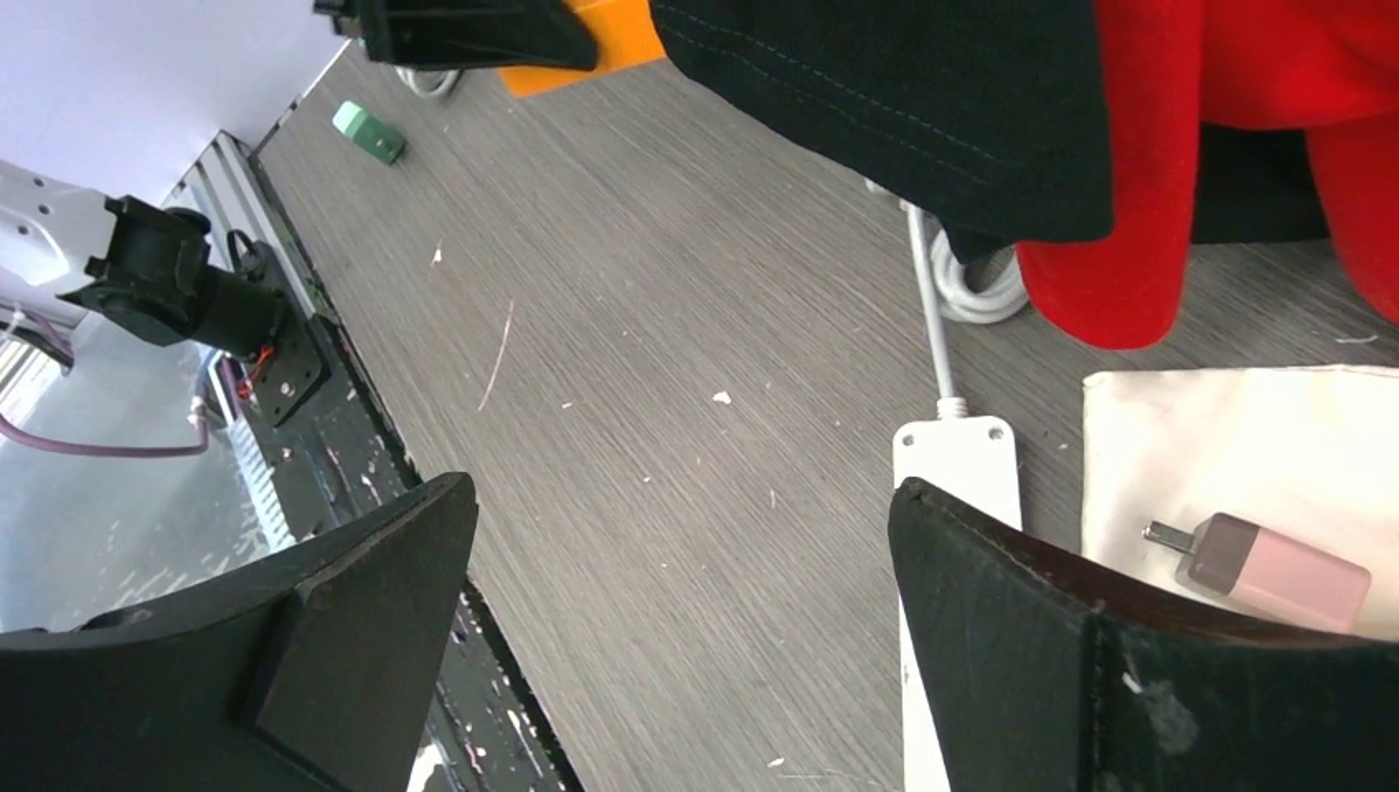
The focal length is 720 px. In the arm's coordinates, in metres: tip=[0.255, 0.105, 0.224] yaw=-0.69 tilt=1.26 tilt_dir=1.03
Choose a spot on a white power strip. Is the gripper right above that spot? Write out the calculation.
White power strip: pixel (954, 454)
Where the gripper would land: (874, 588)
Offset right in the picture ≈ 0.044 m
Offset up in the picture ≈ 0.054 m
Picture right, in the arm's axes = (cos(yaw), sin(yaw)) = (cos(-0.69), sin(-0.69)) = (0.771, -0.637)
Picture up, in the arm's axes = (-sin(yaw), cos(yaw)) = (0.637, 0.771)
Move = offset right · picture right + offset up · picture up = 0.044 · (0.771, -0.637) + 0.054 · (0.637, 0.771) = (0.068, 0.014) m
Goal = tip + move = (0.255, 0.105) + (0.068, 0.014) = (0.323, 0.119) m
Length of the move = √(0.068² + 0.014²) = 0.069 m
Lined up (within 0.02 m)? 0.069 ≥ 0.02, so no
